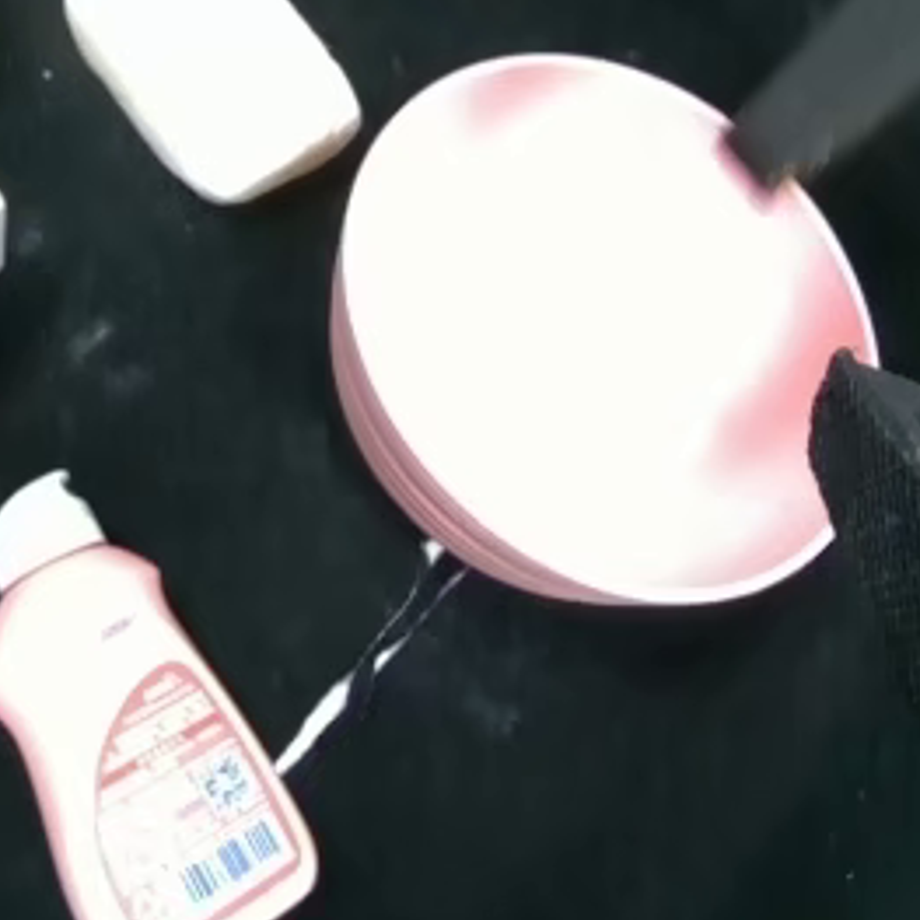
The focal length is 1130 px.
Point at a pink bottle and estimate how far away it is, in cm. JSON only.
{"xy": [173, 823], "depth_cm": 24.5}
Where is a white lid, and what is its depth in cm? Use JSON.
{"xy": [40, 526], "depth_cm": 26.7}
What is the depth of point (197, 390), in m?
0.313
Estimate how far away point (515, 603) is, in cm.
31.7
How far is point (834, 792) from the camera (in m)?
0.327
